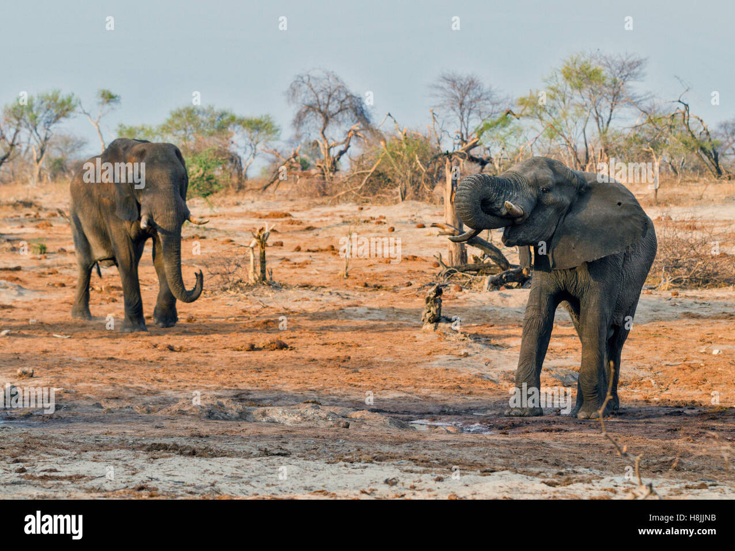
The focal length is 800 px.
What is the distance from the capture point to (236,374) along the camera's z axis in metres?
8.75

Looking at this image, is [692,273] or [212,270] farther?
[212,270]

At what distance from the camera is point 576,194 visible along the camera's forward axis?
21.0 feet

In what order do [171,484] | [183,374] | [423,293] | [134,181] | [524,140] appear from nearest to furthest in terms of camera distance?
[171,484] → [183,374] → [134,181] → [423,293] → [524,140]

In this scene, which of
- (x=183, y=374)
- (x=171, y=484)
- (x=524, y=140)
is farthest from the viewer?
(x=524, y=140)

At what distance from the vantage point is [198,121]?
1724 inches

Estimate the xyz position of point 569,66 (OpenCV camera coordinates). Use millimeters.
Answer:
(8641, -8949, 34222)

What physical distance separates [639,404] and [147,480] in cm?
515

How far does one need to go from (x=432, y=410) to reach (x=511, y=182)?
2436 millimetres

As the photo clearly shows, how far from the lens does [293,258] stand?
18896 millimetres

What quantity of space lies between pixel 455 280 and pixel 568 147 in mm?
18948

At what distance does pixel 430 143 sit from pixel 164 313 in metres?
18.8

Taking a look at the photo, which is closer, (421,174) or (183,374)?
(183,374)

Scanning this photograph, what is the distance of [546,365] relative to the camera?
925cm

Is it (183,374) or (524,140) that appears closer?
(183,374)

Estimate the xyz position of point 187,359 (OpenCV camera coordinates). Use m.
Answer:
(-2.16, 1.00, 9.57)

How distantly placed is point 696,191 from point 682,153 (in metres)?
4.66

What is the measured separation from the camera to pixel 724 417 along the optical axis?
6.71m

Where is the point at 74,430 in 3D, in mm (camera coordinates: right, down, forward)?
(-2002, 1056, 5464)

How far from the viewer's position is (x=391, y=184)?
29.6 meters

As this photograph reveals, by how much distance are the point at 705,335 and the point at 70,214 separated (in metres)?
9.48

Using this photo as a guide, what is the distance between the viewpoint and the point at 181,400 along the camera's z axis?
717 cm
